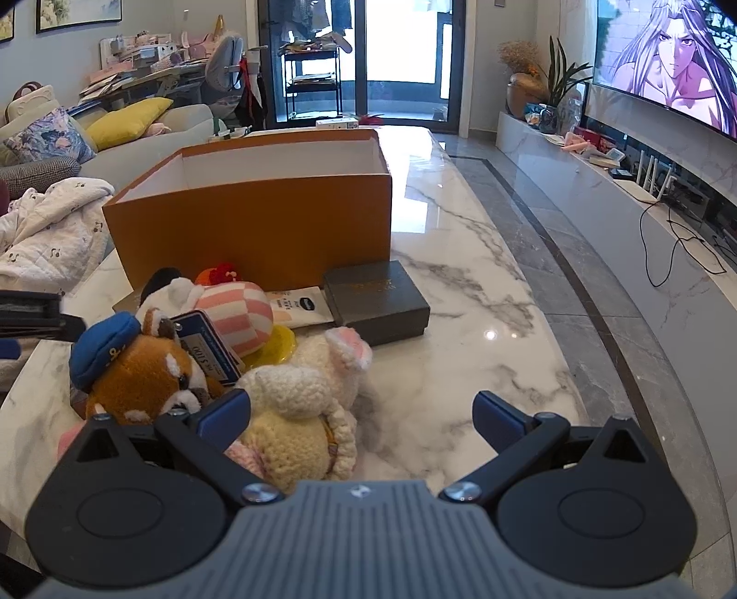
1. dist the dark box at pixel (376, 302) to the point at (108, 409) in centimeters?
20.7
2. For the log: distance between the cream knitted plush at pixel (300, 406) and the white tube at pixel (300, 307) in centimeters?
15.8
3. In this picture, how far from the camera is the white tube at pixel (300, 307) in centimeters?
30.5
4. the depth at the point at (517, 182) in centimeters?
175.5
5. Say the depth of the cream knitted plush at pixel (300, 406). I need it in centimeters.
15.7
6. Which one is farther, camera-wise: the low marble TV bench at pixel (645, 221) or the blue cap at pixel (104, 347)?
low marble TV bench
